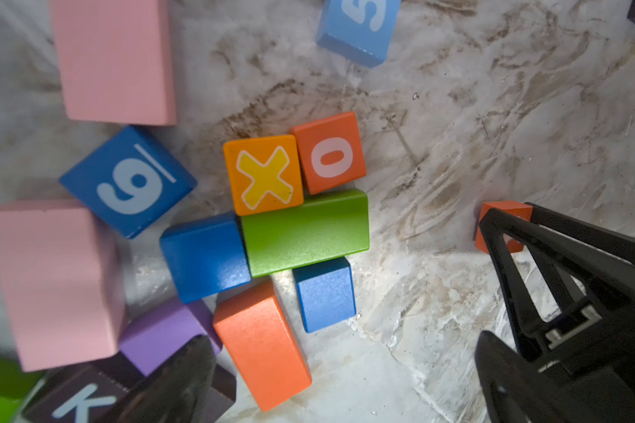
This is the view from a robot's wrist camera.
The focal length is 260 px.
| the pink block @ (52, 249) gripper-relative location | Left 10.3 cm / up 3.1 cm / forward 1.3 cm |
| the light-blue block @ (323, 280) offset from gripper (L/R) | Left 1.0 cm |
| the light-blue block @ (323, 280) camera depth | 13.3 cm |
